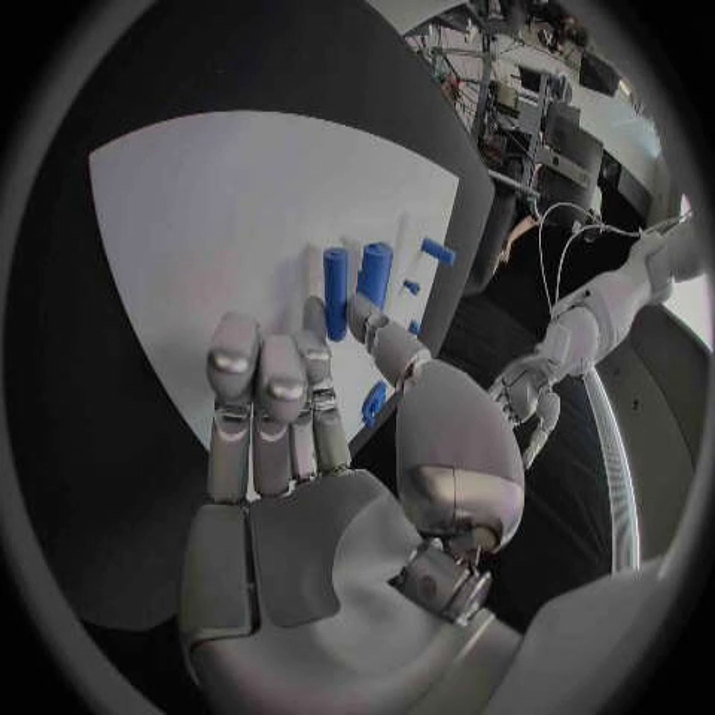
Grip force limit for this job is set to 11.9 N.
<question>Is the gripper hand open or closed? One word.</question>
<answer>Open</answer>
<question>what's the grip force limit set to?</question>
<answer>11.9 N</answer>
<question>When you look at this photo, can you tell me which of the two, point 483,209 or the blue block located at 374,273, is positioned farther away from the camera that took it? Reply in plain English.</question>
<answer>Point 483,209, it's more distant.</answer>
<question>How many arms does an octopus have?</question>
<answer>Eight</answer>
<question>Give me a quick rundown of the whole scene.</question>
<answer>A grey humanoid robot hand is reaching over a white tabletop with several blue parts on it, including two upright cylinder-like pieces near the fingertips. A second robot arm and hand is off to the right. The background has cluttered lab-style equipment and cables.</answer>
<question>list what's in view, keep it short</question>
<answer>Robot hand, second robot arm, white table, blue parts, cables, background equipment</answer>
